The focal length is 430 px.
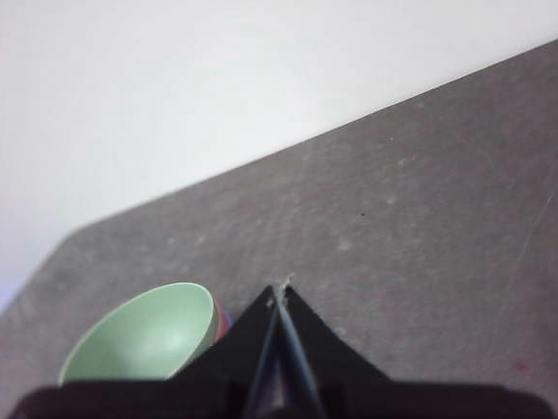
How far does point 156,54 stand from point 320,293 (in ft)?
1.816

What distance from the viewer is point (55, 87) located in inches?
34.12

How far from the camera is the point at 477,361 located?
0.344 m

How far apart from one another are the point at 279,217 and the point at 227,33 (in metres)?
0.339

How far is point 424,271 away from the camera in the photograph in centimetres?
44.0

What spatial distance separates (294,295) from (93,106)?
870 millimetres

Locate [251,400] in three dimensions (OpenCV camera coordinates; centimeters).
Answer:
(-0.5, 3.5, 7.9)

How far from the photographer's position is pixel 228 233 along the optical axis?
0.705 metres

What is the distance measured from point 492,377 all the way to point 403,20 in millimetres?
561

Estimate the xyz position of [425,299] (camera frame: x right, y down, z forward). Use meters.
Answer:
(0.140, 0.086, 0.414)

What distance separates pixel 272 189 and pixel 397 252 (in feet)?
1.017

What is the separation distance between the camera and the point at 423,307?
1.341 ft

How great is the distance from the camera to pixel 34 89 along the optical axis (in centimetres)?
87.7

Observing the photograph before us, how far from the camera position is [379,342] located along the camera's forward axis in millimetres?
402

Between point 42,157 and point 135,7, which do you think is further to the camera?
point 42,157

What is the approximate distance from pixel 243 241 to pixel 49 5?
21.67 inches

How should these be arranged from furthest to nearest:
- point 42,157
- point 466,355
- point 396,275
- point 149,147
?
point 42,157 → point 149,147 → point 396,275 → point 466,355

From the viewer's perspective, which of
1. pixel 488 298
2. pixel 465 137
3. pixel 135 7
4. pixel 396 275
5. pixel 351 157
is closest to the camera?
pixel 488 298

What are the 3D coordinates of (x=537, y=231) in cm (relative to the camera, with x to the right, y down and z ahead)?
(24.3, 2.0, 41.0)

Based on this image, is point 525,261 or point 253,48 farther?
point 253,48

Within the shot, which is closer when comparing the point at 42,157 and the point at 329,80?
the point at 329,80

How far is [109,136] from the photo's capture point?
36.07 inches

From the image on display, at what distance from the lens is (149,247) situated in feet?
2.649
